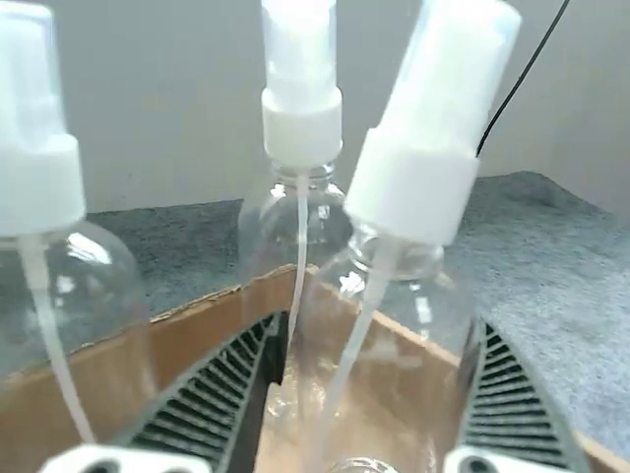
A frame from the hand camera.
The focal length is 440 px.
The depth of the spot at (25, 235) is 88mm.
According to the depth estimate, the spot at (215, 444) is 80mm from the camera.
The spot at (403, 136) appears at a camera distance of 83mm.
